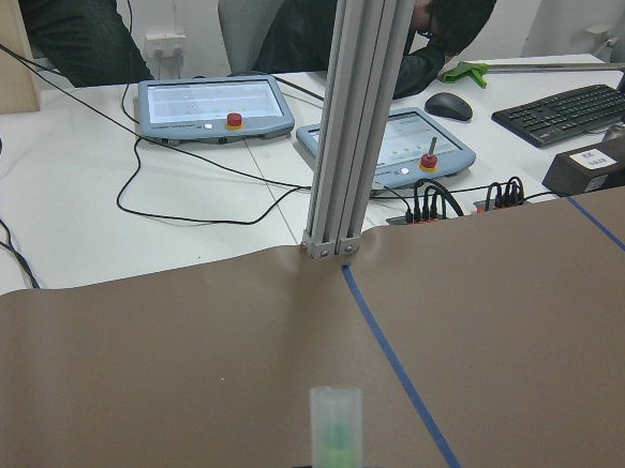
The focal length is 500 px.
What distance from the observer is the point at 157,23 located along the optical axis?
7.105 feet

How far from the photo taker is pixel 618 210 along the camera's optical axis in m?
0.75

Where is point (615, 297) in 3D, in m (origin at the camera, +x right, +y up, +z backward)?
(0.372, -0.078, -0.617)

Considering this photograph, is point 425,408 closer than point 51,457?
No

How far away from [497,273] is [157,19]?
2041mm

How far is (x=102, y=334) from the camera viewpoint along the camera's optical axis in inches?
19.50

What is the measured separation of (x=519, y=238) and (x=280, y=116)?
1.759 ft

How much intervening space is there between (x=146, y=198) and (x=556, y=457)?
67.1 cm

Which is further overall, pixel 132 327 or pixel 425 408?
pixel 132 327

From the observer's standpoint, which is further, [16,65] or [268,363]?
[16,65]

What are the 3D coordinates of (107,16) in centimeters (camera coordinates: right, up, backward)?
(-50.7, 53.9, -121.6)

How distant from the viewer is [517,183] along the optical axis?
0.84 metres

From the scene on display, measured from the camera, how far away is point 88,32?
3.876 feet

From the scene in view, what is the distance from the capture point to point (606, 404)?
1.646 feet

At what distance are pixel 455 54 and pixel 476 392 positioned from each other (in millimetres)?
1034

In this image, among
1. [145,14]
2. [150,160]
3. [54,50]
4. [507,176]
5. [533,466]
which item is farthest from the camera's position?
[145,14]

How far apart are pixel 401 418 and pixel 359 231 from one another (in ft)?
0.73

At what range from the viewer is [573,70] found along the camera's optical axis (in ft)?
4.72

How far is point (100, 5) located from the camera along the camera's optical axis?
121.7 centimetres

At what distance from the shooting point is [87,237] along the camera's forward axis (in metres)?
0.74

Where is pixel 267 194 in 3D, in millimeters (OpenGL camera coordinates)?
(-78, 69, -864)

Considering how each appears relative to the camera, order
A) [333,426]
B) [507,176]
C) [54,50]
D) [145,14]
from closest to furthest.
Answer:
[333,426] → [507,176] → [54,50] → [145,14]

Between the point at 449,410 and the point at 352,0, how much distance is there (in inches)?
14.94
